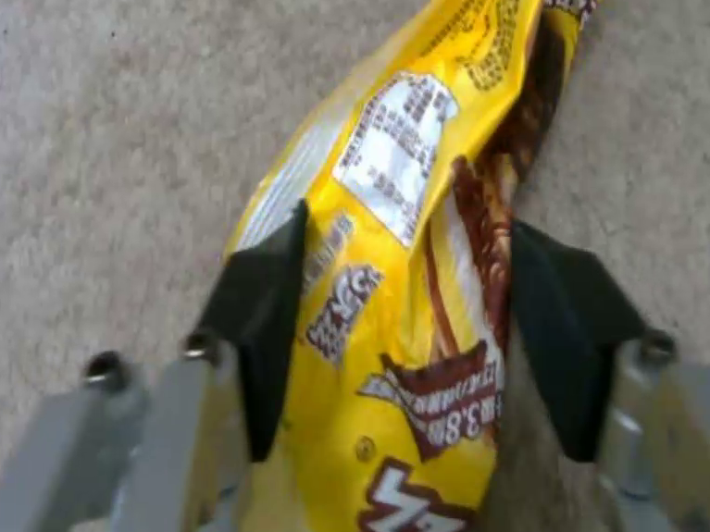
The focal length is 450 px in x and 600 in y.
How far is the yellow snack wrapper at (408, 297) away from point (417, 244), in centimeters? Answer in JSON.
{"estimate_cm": 1.0}
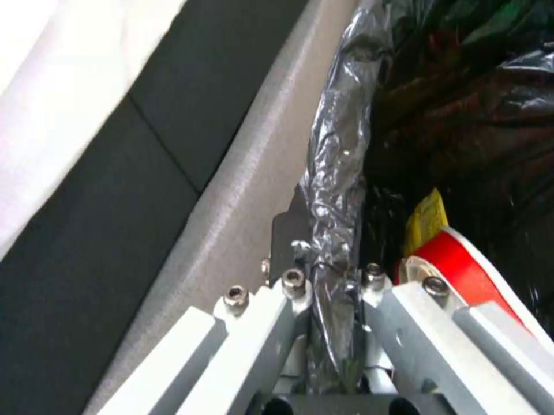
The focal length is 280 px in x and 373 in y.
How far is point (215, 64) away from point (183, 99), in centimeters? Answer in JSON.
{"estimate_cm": 5.4}
